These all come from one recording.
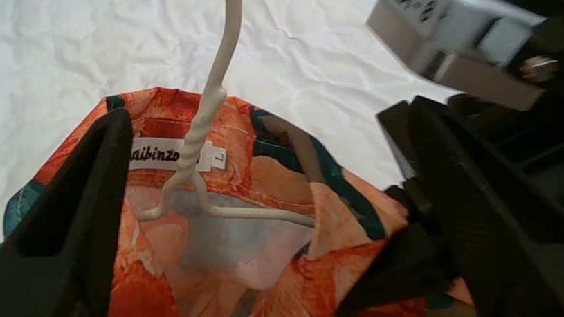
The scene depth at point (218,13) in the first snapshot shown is 0.736 metres.
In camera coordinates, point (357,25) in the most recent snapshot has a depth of 0.722 metres.
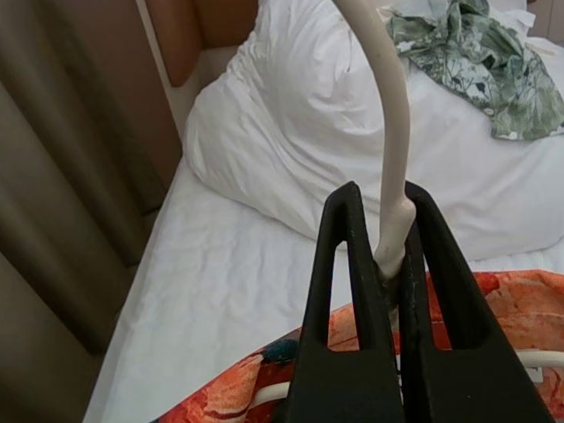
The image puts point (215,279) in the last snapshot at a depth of 1.042 metres.
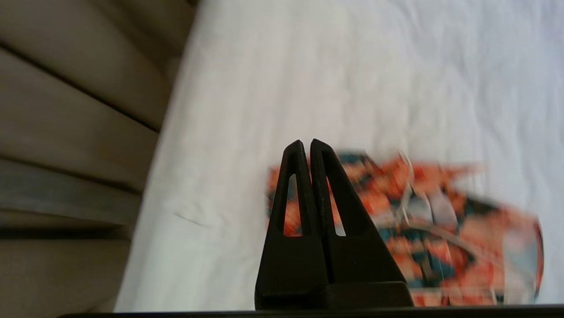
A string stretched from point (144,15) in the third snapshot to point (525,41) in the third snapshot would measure 1.112 metres.
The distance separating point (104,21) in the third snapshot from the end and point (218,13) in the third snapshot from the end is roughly 0.192 metres.
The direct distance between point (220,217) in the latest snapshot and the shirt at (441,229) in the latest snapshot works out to 0.355 metres.
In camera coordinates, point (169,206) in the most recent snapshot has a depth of 0.516 metres.
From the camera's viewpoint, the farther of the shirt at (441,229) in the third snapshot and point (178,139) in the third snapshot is point (178,139) in the third snapshot.
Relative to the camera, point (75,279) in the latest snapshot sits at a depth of 0.794 metres.
